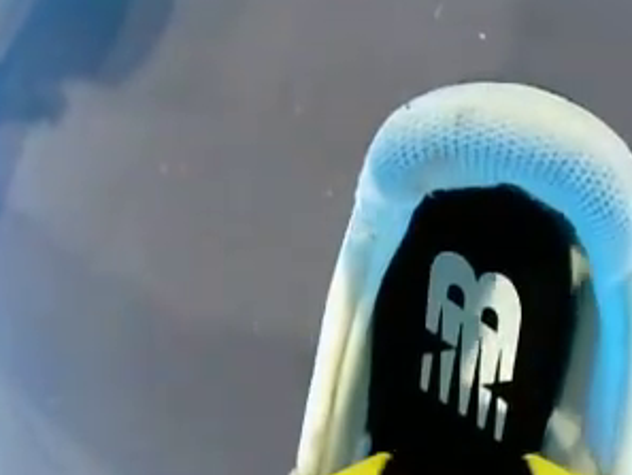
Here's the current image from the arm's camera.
Compute the depth of the surface at [247, 316] in camera coordinates. Measure in m.
=> roughly 0.195 meters
Tell me which of the surface at [143, 286] and the surface at [377, 111] sits nearer to the lens.
=> the surface at [377, 111]
How far is the surface at [339, 62] from me, looking through this camera? Measure in m.
=> roughly 0.185 meters
The surface at [377, 111] is how far from the surface at [247, 316]? Measure in m.
=> roughly 0.102 meters
For this image, is the surface at [296, 33] less than 0.3 meters away from the camera?
=> yes
Give me the range from the camera to the surface at [288, 348]. Measure in m.
=> roughly 0.188 meters
Camera-to-surface at [196, 273] range? Measure in m.
=> roughly 0.204 meters
how far the surface at [339, 62] from the surface at [196, 273]
Measure in m.
=> roughly 0.111 meters
